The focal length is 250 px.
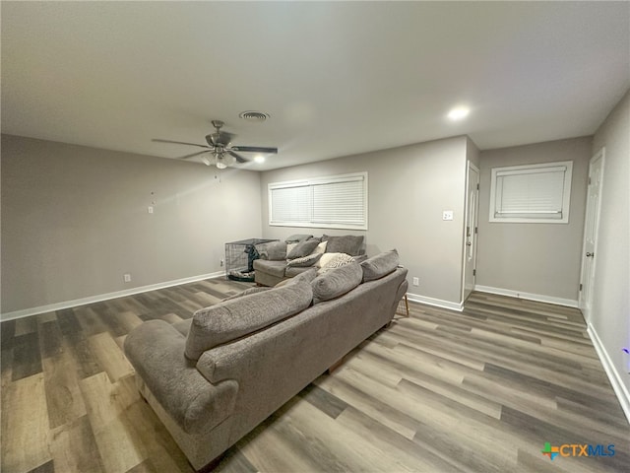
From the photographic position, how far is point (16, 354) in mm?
2541

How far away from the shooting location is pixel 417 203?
3834 millimetres

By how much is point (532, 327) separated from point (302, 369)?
118 inches

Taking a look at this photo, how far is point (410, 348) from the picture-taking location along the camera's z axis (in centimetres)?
262

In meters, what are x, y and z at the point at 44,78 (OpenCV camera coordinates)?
(-2.07, -1.21, 1.89)

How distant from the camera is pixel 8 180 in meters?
3.28

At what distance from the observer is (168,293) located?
4.45 metres

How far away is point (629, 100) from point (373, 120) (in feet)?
6.91

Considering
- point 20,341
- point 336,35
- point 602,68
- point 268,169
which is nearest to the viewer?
point 336,35

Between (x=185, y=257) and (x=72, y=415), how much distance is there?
11.5 feet

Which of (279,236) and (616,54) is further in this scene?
(279,236)

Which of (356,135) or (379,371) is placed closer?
(379,371)

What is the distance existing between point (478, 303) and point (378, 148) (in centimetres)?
291

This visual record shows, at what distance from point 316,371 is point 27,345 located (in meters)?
3.26

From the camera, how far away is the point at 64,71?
1.81 metres

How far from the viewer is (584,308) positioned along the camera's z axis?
328 centimetres

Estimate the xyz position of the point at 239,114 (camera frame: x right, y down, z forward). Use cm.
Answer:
(-80, -130, 263)

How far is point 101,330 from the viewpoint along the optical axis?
121 inches

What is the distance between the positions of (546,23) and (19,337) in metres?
5.49

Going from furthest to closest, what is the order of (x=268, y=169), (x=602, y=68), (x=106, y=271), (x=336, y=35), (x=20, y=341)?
(x=268, y=169)
(x=106, y=271)
(x=20, y=341)
(x=602, y=68)
(x=336, y=35)

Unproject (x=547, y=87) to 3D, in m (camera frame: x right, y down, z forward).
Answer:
(1.93, -1.24, 2.05)

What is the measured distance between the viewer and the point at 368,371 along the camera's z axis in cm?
226

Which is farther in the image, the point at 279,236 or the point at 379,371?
the point at 279,236
